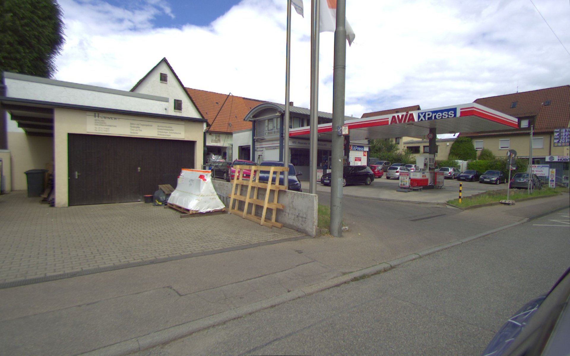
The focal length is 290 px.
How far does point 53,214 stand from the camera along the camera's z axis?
8.62 meters

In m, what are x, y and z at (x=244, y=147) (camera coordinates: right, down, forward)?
(-4.17, -3.00, 33.87)

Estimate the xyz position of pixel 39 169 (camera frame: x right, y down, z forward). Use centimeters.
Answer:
(-1183, -25, 1442)

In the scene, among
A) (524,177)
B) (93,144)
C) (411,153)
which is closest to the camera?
(93,144)

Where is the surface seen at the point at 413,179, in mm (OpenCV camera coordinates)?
(8303, 277, 18425)

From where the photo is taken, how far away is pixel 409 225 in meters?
8.49

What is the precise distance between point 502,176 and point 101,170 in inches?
1500

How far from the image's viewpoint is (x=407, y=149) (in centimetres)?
5075

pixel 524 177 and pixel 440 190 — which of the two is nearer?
pixel 440 190

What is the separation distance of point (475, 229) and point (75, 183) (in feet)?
42.3

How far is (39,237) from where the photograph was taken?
19.2 ft

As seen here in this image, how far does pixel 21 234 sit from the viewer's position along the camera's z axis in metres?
6.11

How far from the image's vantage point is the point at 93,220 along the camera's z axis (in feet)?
25.9

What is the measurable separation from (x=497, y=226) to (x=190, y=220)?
29.3 ft

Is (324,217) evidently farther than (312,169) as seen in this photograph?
No

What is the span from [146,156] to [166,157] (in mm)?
805

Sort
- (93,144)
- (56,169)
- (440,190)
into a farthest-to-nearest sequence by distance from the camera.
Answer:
1. (440,190)
2. (93,144)
3. (56,169)

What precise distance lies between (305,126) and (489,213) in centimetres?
1820

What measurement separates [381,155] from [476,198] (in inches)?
1367

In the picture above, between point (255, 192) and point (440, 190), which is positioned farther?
point (440, 190)

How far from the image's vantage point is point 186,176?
9.93 m

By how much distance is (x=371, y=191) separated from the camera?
1714 cm

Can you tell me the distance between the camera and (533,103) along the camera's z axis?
43098 mm
